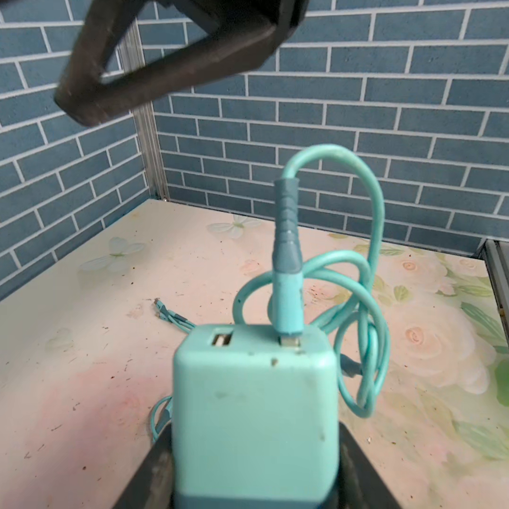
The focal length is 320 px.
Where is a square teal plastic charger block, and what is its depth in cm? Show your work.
Location: (256, 439)
Edge pixels: (172, 416), (337, 416)
Span in pixels = 337 - 172 = 165 px
True span ≈ 3.9 cm
Depth = focal length × true span / span in pixels = 320 × 3.9 / 165 = 7.6 cm
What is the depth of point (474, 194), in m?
0.56
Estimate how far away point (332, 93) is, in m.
0.56
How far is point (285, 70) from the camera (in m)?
0.57
